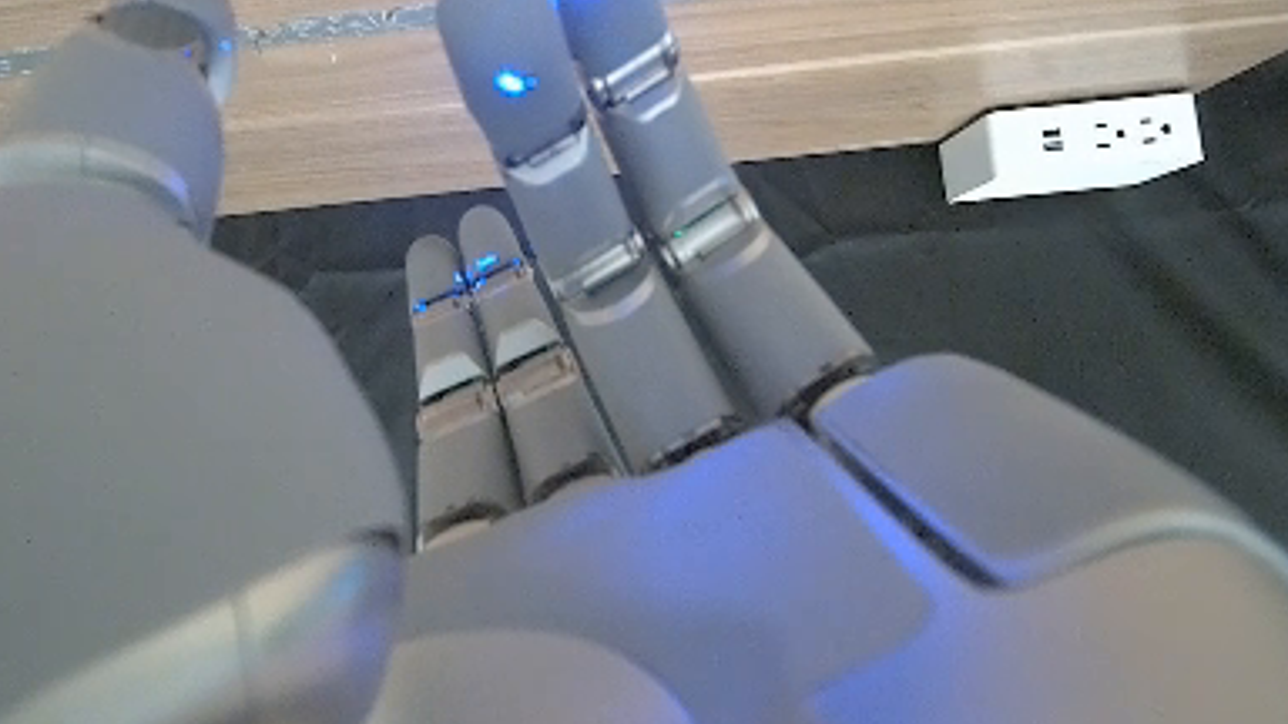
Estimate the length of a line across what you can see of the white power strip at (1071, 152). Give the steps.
Actual span ≈ 5.7 cm
Edge pixels: (1067, 106), (1075, 189)
Apparent span = sqrt((1075 - 1067)^2 + (189 - 106)^2) = 83 px
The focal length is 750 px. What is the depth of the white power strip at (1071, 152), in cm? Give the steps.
Depth = focal length * actual span / apparent span = 750 * 5.7 / 83 = 51.5 cm
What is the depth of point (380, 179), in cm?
51.6
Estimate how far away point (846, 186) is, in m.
0.575
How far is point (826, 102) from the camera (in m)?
0.463
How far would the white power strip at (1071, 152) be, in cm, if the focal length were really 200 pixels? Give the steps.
Depth = focal length * actual span / apparent span = 200 * 5.7 / 83 = 13.7 cm
